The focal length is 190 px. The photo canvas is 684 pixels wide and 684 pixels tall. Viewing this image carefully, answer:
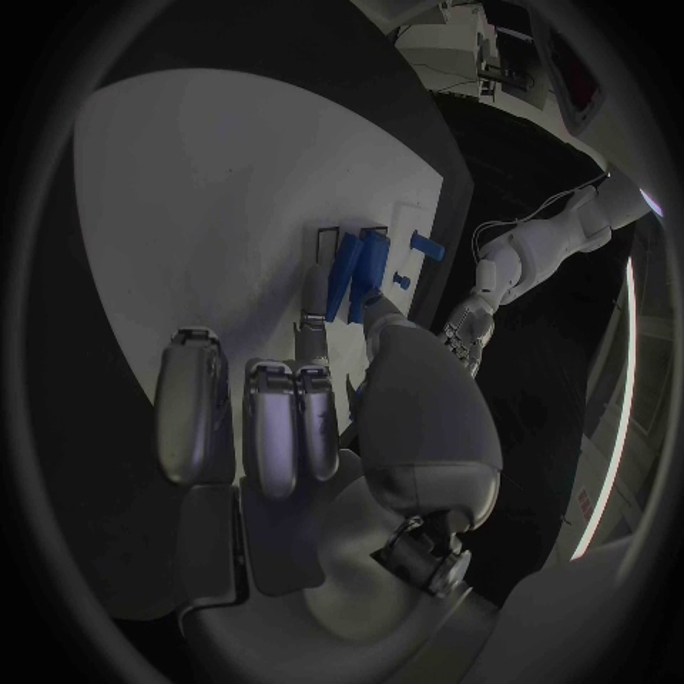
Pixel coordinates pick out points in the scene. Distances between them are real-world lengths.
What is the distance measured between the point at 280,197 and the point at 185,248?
0.187 ft

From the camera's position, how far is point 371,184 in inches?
5.74

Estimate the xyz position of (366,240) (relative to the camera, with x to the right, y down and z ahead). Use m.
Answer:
(0.022, -0.061, 0.136)

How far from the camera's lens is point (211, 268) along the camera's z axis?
85 mm

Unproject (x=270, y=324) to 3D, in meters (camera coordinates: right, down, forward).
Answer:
(-0.048, -0.010, 0.131)

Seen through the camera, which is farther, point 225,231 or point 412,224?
point 412,224

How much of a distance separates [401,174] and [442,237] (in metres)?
0.27

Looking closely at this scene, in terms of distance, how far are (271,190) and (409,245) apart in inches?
7.89

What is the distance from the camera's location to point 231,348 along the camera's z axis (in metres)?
0.11

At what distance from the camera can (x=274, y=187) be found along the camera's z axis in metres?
0.09

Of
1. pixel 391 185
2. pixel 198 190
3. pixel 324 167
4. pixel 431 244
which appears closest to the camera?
pixel 198 190

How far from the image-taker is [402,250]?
8.84 inches

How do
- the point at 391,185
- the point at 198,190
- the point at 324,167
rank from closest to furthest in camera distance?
1. the point at 198,190
2. the point at 324,167
3. the point at 391,185

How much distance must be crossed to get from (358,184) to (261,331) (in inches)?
4.70

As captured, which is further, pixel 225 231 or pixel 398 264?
pixel 398 264

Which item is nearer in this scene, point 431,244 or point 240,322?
point 240,322

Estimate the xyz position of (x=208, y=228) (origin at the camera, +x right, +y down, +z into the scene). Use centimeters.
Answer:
(-6.4, -4.5, 7.6)

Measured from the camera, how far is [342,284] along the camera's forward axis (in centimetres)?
13.9

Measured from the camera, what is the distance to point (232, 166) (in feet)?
0.23

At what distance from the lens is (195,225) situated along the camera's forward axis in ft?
0.23

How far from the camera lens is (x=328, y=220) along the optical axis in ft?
0.43

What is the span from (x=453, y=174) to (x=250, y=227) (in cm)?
41.7

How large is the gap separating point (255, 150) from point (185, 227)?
0.05 m
